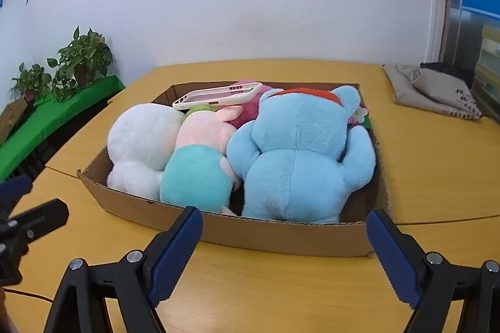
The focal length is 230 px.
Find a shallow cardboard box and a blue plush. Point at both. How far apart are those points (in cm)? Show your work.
Shallow cardboard box: at (282, 234), depth ≈ 22.8 cm
Blue plush: at (301, 159), depth ≈ 24.9 cm
Difference in the image plane ≈ 8.0 cm
Depth difference = 24.9 − 22.8 = 2.1 cm
Total distance = √(difference in the image plane² + depth difference²) = √(8.0² + 2.1²) = 8.3 cm
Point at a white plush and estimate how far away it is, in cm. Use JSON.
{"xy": [140, 144], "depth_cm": 28.2}
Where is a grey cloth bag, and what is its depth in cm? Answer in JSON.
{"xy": [432, 92], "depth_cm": 57.0}
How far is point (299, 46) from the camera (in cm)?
91.7
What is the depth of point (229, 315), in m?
0.198
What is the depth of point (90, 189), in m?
0.260
